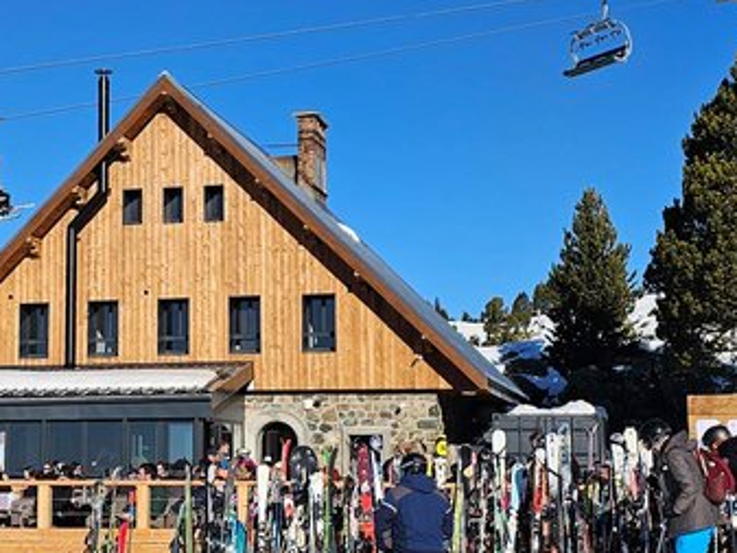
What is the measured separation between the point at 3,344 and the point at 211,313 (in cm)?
435

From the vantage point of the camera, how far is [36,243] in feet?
86.4

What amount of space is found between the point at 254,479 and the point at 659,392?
2226 centimetres

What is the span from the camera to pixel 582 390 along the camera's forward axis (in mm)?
35315

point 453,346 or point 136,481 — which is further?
point 453,346

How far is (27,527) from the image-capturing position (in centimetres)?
1462

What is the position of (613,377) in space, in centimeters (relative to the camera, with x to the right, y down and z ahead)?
(647, 269, 3578)

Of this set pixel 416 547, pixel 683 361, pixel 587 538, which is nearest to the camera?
pixel 416 547

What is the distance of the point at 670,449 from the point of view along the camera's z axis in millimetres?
10720

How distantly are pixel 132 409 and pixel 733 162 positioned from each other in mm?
15952

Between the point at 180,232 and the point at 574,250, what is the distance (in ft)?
49.7

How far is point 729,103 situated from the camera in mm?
31833

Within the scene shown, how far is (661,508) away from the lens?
484 inches

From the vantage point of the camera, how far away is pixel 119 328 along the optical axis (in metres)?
25.9

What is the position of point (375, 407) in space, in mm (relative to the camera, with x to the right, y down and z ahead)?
(112, 2448, 24612)

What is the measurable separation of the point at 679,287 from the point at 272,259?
35.0ft

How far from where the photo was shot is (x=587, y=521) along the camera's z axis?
42.5 ft

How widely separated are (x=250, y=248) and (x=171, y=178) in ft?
7.35

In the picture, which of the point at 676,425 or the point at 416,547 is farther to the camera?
the point at 676,425

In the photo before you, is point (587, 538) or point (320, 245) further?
point (320, 245)

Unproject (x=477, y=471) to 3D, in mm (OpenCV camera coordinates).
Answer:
(1077, 1937, 13209)

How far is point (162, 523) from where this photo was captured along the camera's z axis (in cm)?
1401

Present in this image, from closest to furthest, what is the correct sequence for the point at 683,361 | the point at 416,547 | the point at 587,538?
1. the point at 416,547
2. the point at 587,538
3. the point at 683,361
